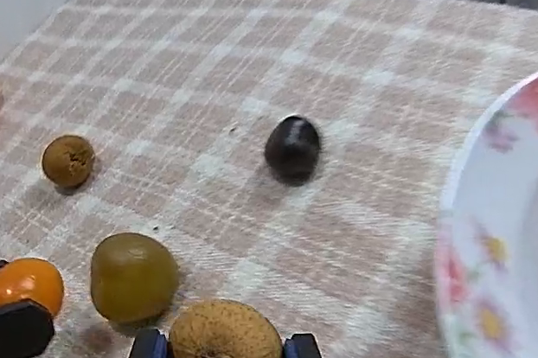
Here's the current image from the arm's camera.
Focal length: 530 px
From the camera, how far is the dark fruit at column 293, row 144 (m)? Looks like 0.203 metres.
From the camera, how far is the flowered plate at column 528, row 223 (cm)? Depth: 14.4 centimetres.
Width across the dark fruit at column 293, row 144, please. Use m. Looks like 0.021 metres.
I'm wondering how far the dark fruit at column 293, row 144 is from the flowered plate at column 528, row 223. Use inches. Close to 3.7 inches.
